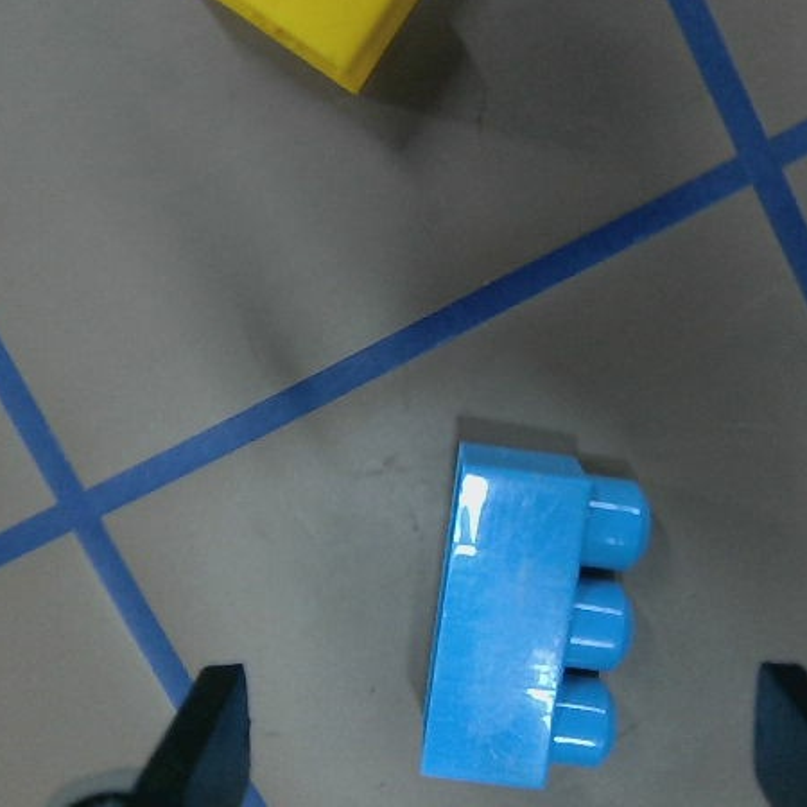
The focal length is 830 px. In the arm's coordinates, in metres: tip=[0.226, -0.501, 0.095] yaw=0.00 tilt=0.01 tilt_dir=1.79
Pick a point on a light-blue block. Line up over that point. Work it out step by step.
Light-blue block: at (515, 707)
Spot straight below the gripper: (489, 557)
Gap right in the image ≈ 0.007 m
Gap up in the image ≈ -0.046 m
Image right, in the arm's axes = (cos(yaw), sin(yaw)) = (cos(0.00), sin(0.00)) = (1.000, 0.000)
Image up, in the arm's axes = (-sin(yaw), cos(yaw)) = (0.000, 1.000)
Move = gap right · image right + gap up · image up = 0.007 · (1.000, 0.000) + (-0.046) · (0.000, 1.000) = (0.007, -0.046) m
Goal = tip + move = (0.226, -0.501) + (0.007, -0.046) = (0.233, -0.547) m
Distance to move = √(0.007² + (-0.046)²) = 0.047 m
Lined up before moving (within 0.02 m)? 0.047 ≥ 0.02, so no
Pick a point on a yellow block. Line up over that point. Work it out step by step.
Yellow block: at (336, 4)
Spot straight below the gripper: (489, 557)
Gap right in the image ≈ -0.038 m
Gap up in the image ≈ 0.149 m
Image right, in the arm's axes = (cos(yaw), sin(yaw)) = (cos(0.00), sin(0.00)) = (1.000, 0.000)
Image up, in the arm's axes = (-sin(yaw), cos(yaw)) = (0.000, 1.000)
Move = gap right · image right + gap up · image up = -0.038 · (1.000, 0.000) + 0.149 · (0.000, 1.000) = (-0.038, 0.149) m
Goal = tip + move = (0.226, -0.501) + (-0.038, 0.149) = (0.188, -0.352) m
Distance to move = √((-0.038)² + 0.149²) = 0.154 m
Lined up before moving (within 0.02 m)? 0.154 ≥ 0.02, so no
